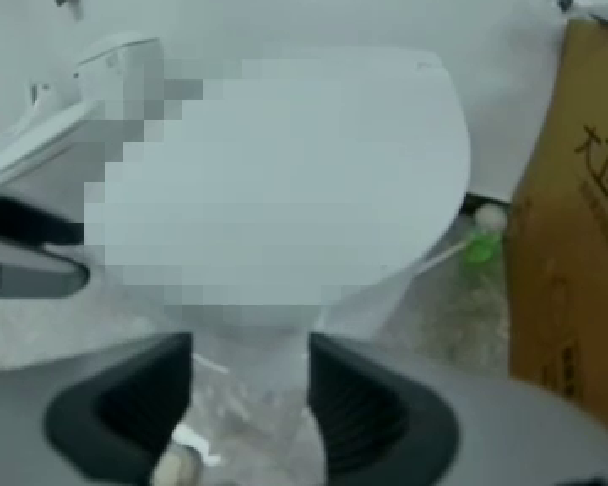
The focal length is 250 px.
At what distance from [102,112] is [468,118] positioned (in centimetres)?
108.3

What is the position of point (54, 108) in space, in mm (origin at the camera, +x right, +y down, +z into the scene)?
(-1427, -772, 895)

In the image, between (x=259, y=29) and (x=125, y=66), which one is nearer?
(x=125, y=66)

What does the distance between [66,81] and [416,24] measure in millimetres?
2124

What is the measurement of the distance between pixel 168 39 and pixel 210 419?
1.263m

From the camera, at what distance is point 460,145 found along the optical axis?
0.207m

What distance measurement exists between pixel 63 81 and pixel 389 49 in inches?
83.98

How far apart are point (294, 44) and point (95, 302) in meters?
1.006

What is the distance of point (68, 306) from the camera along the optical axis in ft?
1.871

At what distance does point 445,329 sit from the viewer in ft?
1.902

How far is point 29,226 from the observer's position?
132 mm

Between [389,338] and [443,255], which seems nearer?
[389,338]

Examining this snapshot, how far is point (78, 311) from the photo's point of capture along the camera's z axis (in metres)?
0.565

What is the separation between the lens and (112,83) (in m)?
0.580

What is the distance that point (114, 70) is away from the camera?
0.550 m

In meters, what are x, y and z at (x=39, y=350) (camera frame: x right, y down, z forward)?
(-0.723, 0.345, 0.462)

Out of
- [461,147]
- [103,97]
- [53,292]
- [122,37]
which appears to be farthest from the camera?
[103,97]

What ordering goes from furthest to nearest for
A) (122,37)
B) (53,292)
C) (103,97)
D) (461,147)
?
(103,97)
(122,37)
(461,147)
(53,292)

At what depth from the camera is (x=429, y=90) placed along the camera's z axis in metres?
0.304

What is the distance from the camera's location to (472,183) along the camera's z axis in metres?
0.773

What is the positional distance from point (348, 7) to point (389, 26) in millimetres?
120

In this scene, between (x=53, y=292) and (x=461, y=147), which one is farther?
(x=461, y=147)

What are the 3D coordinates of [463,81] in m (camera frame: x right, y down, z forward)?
(0.453, -0.410, 0.576)
